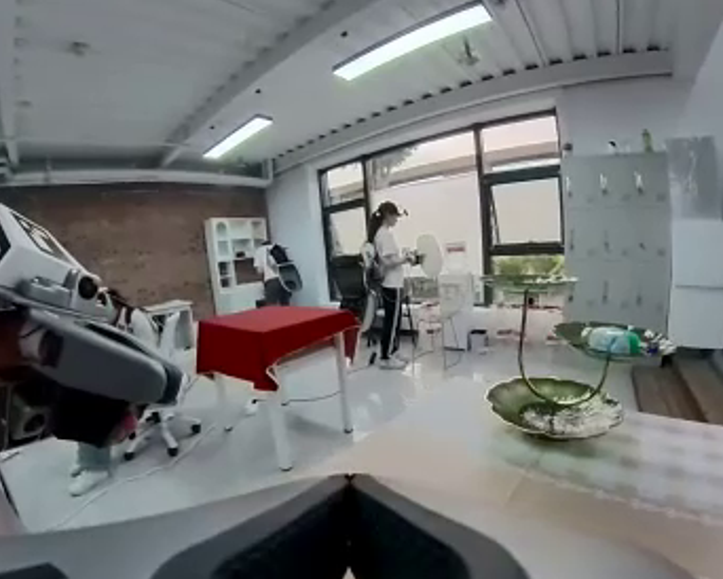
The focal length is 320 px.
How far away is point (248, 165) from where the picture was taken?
5189 mm

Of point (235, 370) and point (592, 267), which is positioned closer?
point (235, 370)

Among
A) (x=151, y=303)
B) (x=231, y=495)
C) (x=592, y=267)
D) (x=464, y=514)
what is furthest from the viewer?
(x=151, y=303)

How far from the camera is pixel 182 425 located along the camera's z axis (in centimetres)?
202.7

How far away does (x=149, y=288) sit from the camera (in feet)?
13.528

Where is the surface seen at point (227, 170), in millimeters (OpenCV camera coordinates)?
(-2163, -1979, 4903)

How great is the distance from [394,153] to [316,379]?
10.638ft

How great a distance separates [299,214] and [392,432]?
16.623ft

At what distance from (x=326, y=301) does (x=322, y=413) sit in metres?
3.025

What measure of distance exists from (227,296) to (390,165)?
3.108 m

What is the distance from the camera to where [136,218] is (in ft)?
13.099

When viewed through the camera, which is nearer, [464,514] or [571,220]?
[464,514]

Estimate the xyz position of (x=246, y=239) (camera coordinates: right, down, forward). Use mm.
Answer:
(-1889, -840, 5113)

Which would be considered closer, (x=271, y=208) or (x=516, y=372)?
(x=516, y=372)

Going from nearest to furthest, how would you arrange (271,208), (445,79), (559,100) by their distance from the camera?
(559,100) → (445,79) → (271,208)

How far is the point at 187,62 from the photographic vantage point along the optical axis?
2273 mm

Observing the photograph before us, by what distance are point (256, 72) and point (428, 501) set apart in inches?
123.82

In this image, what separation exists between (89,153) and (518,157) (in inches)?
209.70

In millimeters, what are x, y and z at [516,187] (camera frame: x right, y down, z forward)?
(1764, -1195, 3430)

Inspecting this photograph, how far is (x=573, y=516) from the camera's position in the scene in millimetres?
299

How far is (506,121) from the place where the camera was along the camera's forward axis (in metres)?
3.392

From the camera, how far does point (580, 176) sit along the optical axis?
7.929 ft

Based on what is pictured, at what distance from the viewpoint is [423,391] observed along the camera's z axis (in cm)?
248.6
